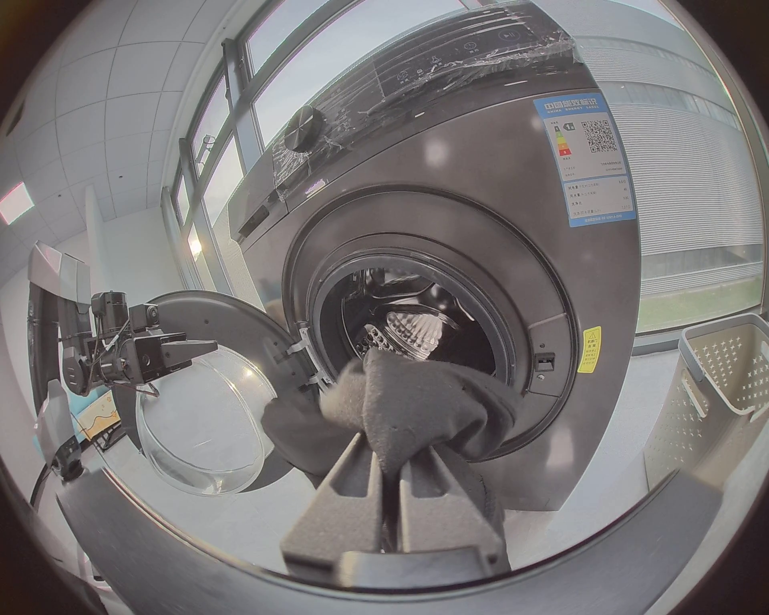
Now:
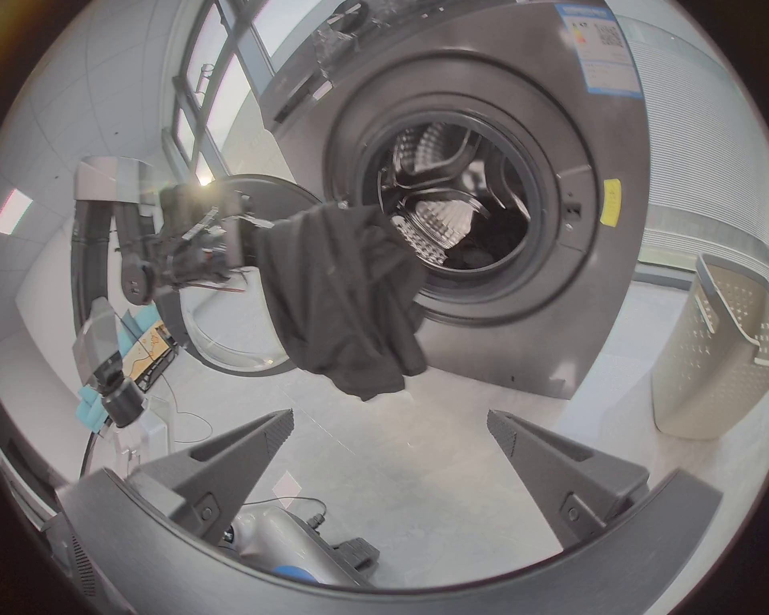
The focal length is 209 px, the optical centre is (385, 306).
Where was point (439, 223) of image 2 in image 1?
[409, 332]
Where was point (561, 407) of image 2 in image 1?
[548, 518]
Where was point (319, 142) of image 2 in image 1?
[278, 266]
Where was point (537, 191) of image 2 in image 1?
[504, 346]
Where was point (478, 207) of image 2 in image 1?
[446, 319]
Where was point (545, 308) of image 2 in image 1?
[518, 447]
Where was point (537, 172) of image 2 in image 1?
[505, 325]
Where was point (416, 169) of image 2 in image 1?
[386, 281]
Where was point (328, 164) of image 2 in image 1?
[287, 289]
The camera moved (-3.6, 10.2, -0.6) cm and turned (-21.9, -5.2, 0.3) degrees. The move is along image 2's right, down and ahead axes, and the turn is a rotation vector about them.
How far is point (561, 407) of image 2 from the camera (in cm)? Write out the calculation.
Match in image 1: (548, 518)
Lens distortion: too large to triangulate
Estimated depth ~ 38.7 cm
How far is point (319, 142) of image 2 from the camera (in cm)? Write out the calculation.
Match in image 1: (278, 266)
Lens distortion: too large to triangulate
Estimated depth ~ 30.0 cm
